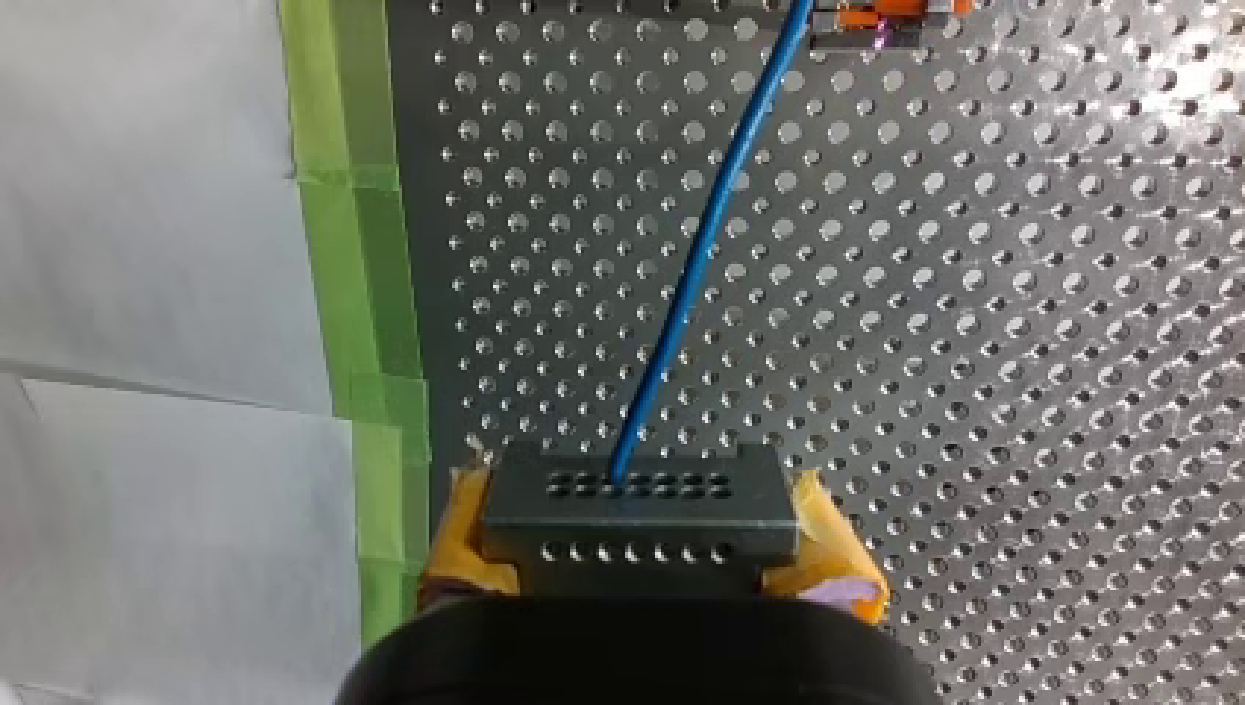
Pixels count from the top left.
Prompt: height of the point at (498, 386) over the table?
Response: 0.0 centimetres

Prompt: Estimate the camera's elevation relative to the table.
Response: 38.7 centimetres

